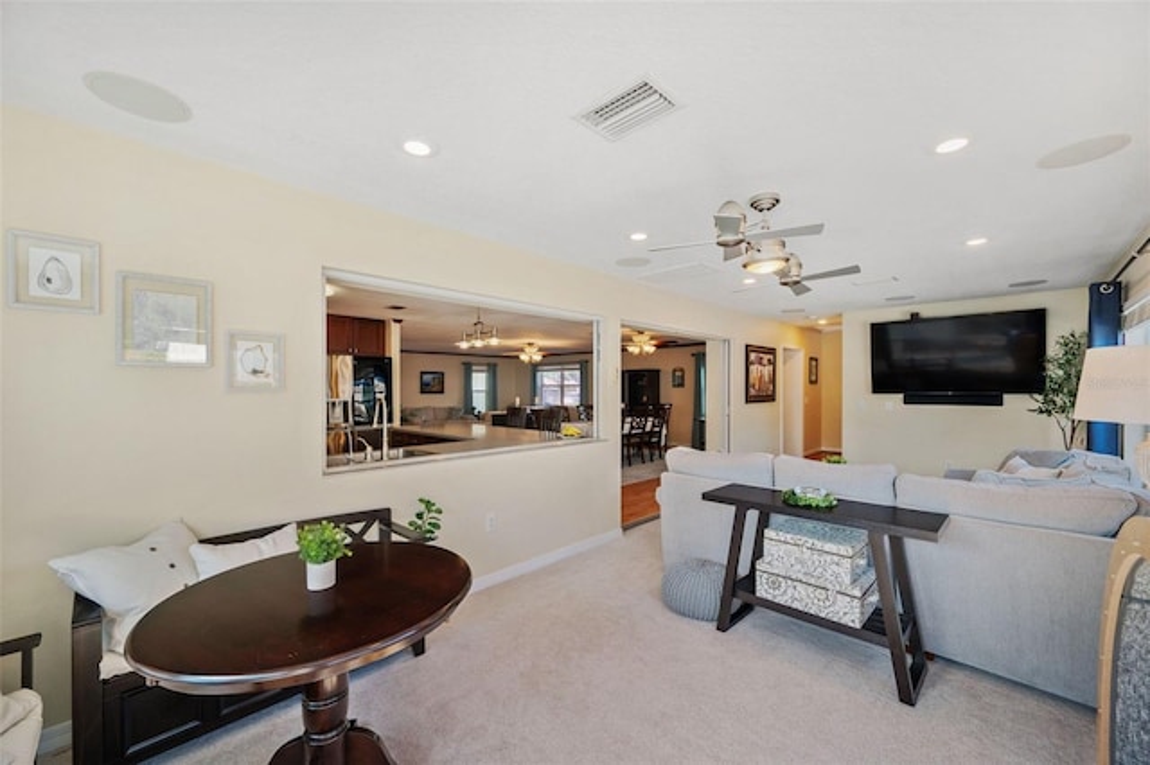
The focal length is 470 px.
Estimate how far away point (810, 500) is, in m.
2.377
